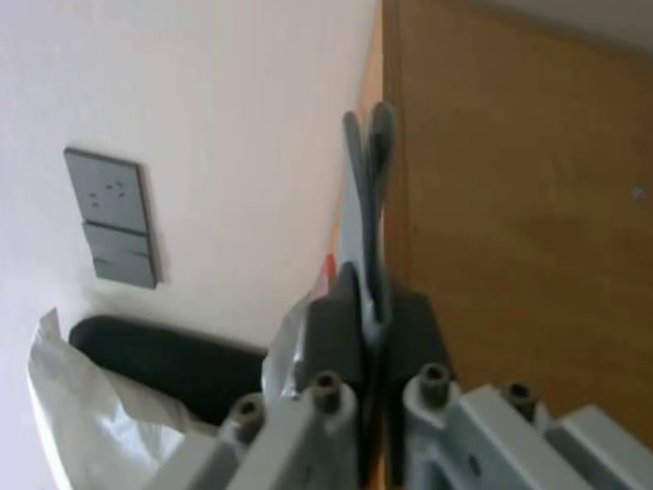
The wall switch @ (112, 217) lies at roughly five hundred twenty-five millimetres from the camera.
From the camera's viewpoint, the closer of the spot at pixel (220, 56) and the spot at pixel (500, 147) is the spot at pixel (500, 147).
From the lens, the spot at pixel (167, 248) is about five hundred fifty-four millimetres away.
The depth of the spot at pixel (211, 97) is four hundred seventeen millimetres.
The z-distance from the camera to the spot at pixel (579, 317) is one hundred seventy-five millimetres.
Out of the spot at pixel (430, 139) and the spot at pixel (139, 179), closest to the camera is the spot at pixel (430, 139).
